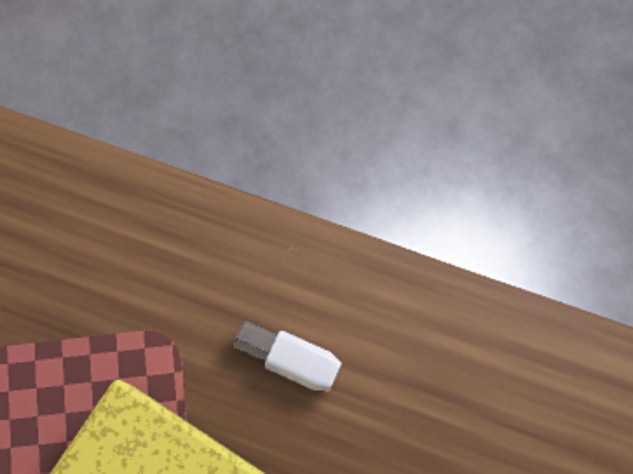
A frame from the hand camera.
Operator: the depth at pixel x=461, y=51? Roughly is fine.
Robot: roughly 140 centimetres
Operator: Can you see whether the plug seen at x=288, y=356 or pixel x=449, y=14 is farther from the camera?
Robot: pixel x=449, y=14
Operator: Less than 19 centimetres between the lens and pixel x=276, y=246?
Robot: no
